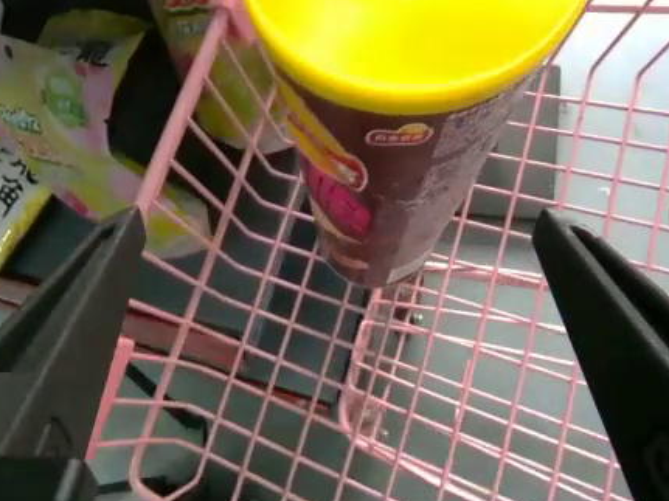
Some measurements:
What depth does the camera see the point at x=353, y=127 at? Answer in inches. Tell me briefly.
Roughly 4.4 inches.
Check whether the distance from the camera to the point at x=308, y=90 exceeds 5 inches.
No.
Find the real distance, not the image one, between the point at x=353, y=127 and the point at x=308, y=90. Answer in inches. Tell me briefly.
Roughly 0.5 inches in a straight line.
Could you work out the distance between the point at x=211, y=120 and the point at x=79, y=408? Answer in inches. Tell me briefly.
Just about 14.0 inches.
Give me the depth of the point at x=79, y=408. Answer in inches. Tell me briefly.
3.4 inches.
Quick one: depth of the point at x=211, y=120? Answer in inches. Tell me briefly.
Somewhere near 16.1 inches.
